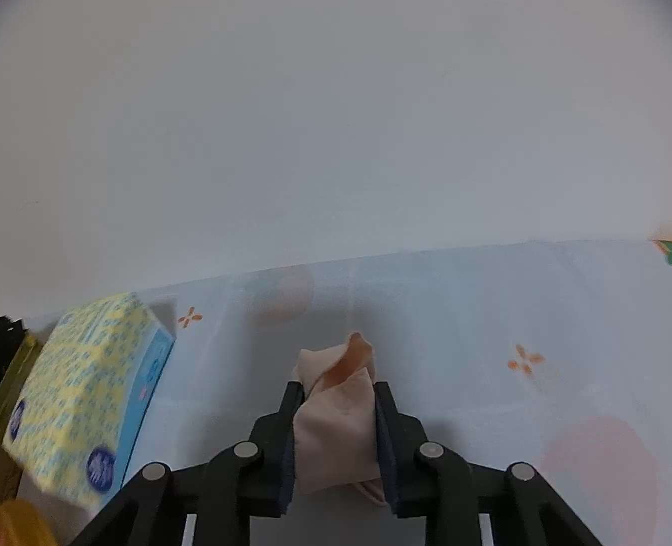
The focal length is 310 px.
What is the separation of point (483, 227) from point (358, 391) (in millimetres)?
141

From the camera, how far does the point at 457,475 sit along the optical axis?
0.207 feet

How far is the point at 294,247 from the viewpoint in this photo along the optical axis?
0.21 meters

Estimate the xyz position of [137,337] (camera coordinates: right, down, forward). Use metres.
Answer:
(-0.120, 0.036, 0.156)

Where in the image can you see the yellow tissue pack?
(86, 392)

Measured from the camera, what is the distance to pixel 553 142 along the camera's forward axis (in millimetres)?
141

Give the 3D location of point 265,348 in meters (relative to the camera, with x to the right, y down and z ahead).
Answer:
(-0.040, 0.042, 0.167)

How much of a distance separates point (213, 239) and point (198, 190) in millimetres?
40

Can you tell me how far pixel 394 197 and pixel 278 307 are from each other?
98 mm

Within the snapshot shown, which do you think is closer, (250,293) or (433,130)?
(433,130)

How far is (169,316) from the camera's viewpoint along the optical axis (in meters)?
0.21

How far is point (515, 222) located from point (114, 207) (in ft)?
0.95

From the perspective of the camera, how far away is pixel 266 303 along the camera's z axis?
19.6 cm

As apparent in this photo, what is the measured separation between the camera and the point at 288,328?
0.17 metres

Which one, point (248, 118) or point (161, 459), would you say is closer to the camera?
point (161, 459)

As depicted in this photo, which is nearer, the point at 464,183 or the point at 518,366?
the point at 518,366

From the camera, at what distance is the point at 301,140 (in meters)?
0.16

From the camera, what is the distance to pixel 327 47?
12.4cm
